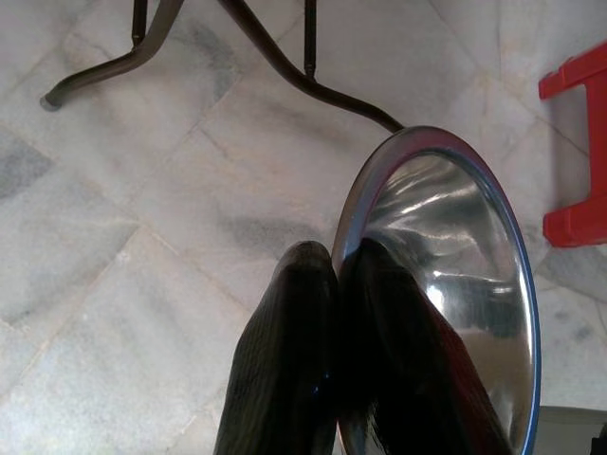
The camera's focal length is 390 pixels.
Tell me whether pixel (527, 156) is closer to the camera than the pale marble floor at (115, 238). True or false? False.
